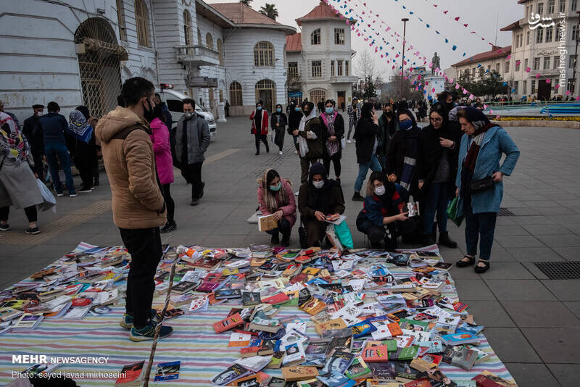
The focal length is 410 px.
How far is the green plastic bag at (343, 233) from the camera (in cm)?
534.8
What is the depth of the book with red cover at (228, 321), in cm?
367.6
